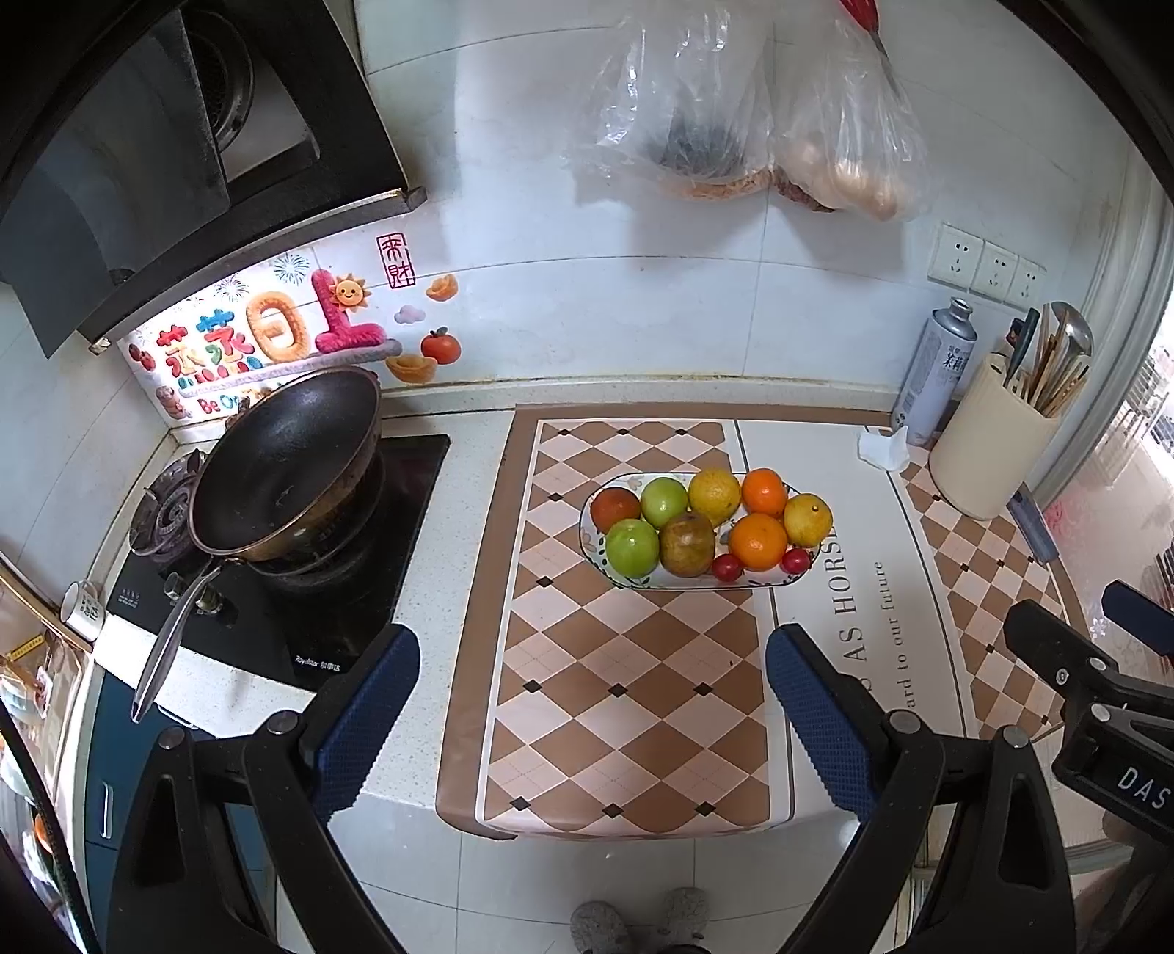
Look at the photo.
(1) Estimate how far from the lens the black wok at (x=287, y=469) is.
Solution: The camera depth at the black wok at (x=287, y=469) is 535 millimeters.
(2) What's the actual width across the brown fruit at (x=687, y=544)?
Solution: To grasp the brown fruit at (x=687, y=544), the gripper must open about 56 millimeters.
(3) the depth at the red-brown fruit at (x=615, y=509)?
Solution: The z-distance from the camera to the red-brown fruit at (x=615, y=509) is 470 millimeters.
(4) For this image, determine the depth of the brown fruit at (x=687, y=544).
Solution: The brown fruit at (x=687, y=544) lies at roughly 429 millimeters from the camera.
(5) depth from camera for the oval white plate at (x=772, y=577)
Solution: The oval white plate at (x=772, y=577) is at a depth of 442 millimeters.
